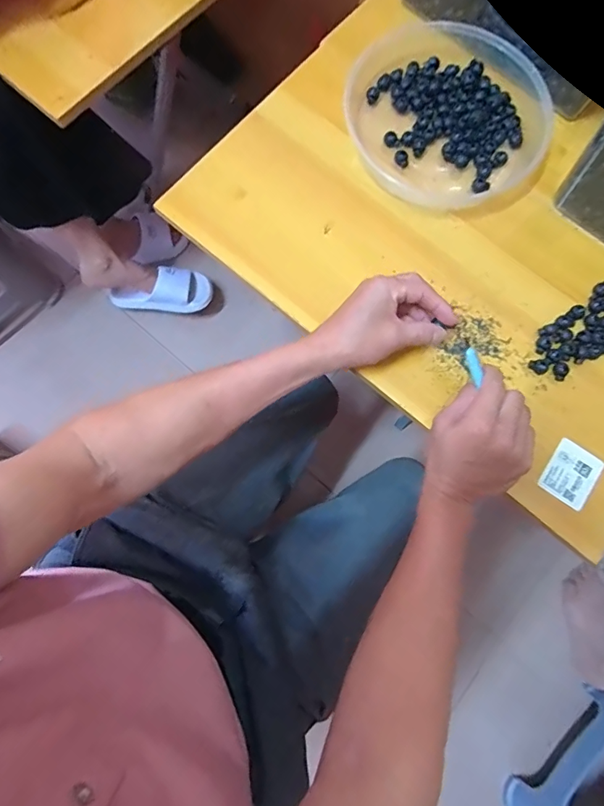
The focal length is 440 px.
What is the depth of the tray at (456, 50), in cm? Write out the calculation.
Endpoints: (344, 116), (554, 116)
Actual size: about 24.0 cm
Size in the image = 554 - 344 = 210 px
Distance = focal length * actual size / size in the image = 440 * 24.0 / 210 = 50.3 cm
